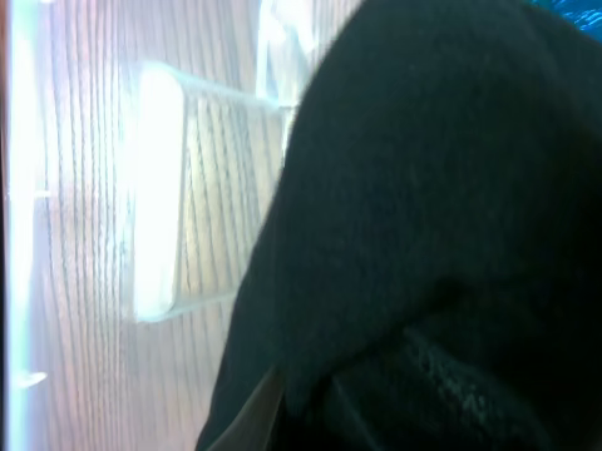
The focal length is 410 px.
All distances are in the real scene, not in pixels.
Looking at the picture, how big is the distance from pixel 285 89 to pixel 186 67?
67 millimetres

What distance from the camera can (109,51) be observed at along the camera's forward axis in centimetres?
27.5

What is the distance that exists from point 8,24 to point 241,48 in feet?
0.558

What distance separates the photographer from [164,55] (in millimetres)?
264

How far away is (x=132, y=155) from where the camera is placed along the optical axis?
0.273 meters

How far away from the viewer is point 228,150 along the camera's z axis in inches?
10.07

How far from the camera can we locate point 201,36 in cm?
25.8

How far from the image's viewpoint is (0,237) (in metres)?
0.300

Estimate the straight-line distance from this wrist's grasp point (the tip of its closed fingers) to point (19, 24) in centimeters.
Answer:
32.6

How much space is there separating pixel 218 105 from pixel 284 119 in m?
0.043

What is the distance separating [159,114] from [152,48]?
0.043 meters

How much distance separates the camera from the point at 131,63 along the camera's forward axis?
0.271m

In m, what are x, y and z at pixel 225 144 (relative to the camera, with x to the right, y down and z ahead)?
(-0.046, -0.050, 0.256)

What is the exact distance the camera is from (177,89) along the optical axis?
0.863ft

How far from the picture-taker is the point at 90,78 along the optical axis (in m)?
0.279

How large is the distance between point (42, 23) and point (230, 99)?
14.6 centimetres

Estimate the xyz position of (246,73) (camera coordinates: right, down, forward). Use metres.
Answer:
(-0.033, -0.093, 0.251)

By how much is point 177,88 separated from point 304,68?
3.26 inches

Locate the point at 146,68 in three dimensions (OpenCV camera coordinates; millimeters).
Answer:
(-99, -101, 268)
